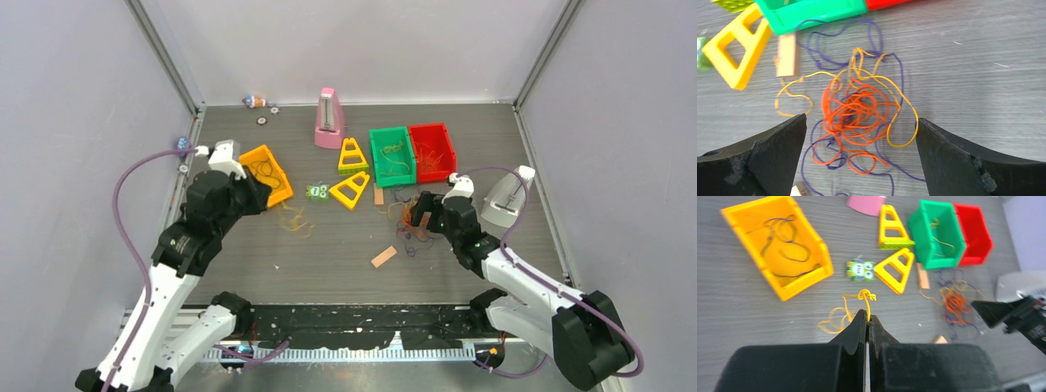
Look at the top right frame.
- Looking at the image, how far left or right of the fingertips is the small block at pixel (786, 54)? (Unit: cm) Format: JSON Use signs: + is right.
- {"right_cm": -9.8}
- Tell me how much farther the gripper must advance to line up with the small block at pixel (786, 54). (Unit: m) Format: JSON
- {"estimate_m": 0.122}
